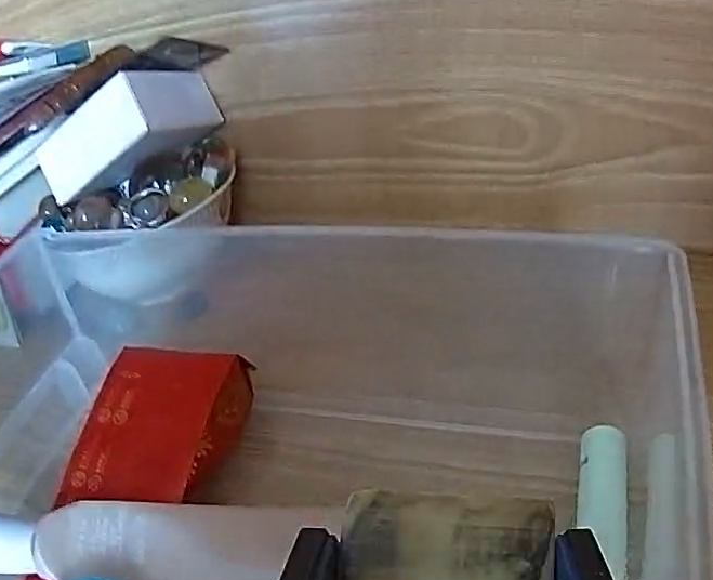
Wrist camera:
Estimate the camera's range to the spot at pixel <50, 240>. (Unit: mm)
265 mm.

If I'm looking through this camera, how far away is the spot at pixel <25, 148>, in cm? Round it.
32 cm.

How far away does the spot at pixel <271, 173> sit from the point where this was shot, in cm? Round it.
37 cm.

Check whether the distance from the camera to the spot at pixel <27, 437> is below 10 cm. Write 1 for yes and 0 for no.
0

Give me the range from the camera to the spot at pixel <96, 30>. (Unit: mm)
357 mm.

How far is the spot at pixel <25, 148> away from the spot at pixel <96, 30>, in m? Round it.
0.09 m.

